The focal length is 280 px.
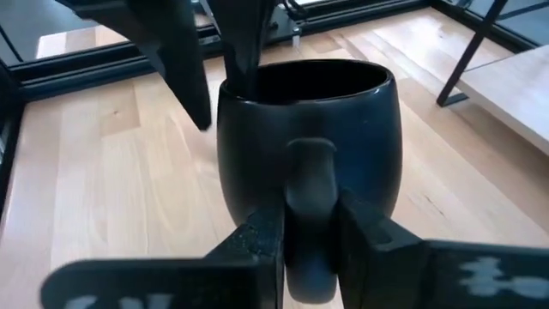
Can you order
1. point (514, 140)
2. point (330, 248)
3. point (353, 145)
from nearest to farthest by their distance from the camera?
point (330, 248)
point (353, 145)
point (514, 140)

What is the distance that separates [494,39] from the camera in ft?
1.519

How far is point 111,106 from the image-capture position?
1.219 ft

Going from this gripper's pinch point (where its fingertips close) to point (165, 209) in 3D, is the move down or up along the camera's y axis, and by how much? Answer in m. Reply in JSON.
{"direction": "down", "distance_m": 0.034}

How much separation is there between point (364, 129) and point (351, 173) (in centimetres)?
1.9

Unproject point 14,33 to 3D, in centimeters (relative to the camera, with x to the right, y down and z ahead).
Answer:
(-40.6, -19.0, 43.1)

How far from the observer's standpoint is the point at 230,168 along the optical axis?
134 mm

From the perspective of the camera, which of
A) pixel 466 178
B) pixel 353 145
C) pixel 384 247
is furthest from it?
pixel 466 178

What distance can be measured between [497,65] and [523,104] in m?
0.072

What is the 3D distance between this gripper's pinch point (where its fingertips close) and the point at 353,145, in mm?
31

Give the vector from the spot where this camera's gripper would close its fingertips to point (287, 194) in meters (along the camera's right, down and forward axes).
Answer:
(-0.006, -0.005, -0.015)

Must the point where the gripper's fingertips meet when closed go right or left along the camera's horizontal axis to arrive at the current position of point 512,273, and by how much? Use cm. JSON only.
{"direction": "right", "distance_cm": 2.0}

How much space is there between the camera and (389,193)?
0.421ft

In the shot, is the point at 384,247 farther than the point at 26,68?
No

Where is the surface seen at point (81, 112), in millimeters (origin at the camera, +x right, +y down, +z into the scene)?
(-254, -56, 363)

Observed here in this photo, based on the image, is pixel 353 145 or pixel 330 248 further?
pixel 353 145

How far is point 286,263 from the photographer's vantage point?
0.094m

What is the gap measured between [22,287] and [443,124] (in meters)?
0.459

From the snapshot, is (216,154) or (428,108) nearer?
(216,154)

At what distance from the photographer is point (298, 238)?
0.091m

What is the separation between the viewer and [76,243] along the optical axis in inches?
9.96

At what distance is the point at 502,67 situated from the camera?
0.344 m

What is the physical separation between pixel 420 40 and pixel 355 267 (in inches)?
20.17

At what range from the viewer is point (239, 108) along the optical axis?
0.404 feet

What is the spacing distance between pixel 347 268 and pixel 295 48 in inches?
17.06

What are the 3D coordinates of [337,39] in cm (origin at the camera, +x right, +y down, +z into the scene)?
(10.6, -19.6, 47.3)

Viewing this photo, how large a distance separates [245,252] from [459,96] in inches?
16.39
